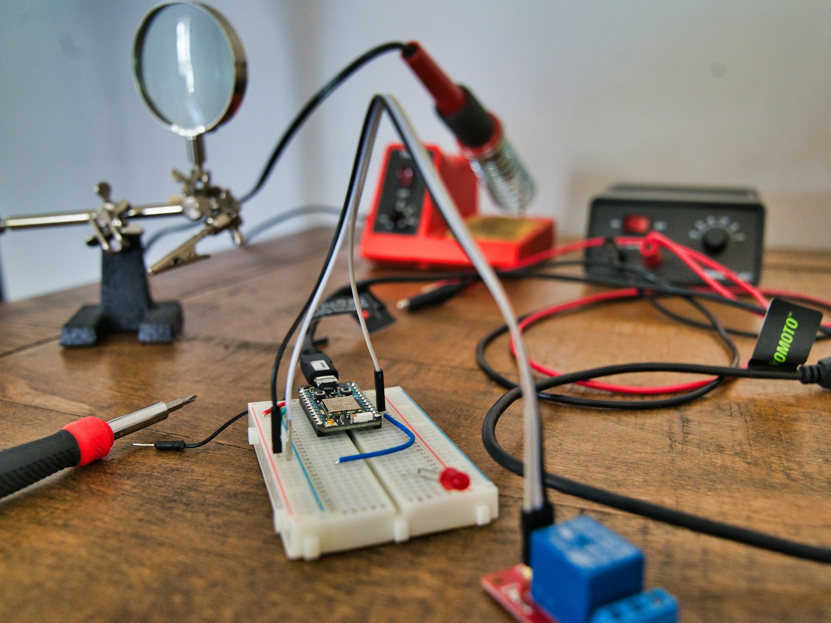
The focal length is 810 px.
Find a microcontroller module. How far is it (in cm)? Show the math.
Position in the image: (338, 408)
Endpoints: (300, 402), (380, 415)
Size in the image = sqrt((380 - 300)^2 + (415 - 402)^2) = 81 px
Actual size: about 2.8 cm
Distance = focal length * actual size / size in the image = 810 * 2.8 / 81 = 28.0 cm
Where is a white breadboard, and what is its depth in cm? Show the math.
Position in the image: (365, 484)
Endpoints: (264, 478), (496, 488)
Size in the image = sqrt((496 - 264)^2 + (488 - 478)^2) = 232 px
Actual size: about 6.8 cm
Distance = focal length * actual size / size in the image = 810 * 6.8 / 232 = 23.7 cm
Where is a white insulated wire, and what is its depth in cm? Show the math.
Position in the image: (474, 257)
Endpoints: (362, 131), (541, 503)
Size in the image = sqrt((541 - 362)^2 + (503 - 131)^2) = 413 px
Actual size: about 10.4 cm
Distance = focal length * actual size / size in the image = 810 * 10.4 / 413 = 20.4 cm
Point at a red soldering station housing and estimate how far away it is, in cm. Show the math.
Position in the image: (426, 226)
Endpoints: (373, 202), (551, 243)
Size in the image = sqrt((551 - 373)^2 + (243 - 202)^2) = 183 px
Actual size: about 12.4 cm
Distance = focal length * actual size / size in the image = 810 * 12.4 / 183 = 54.9 cm
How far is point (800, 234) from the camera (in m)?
0.668
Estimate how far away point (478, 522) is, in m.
0.235
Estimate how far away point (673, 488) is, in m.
0.255
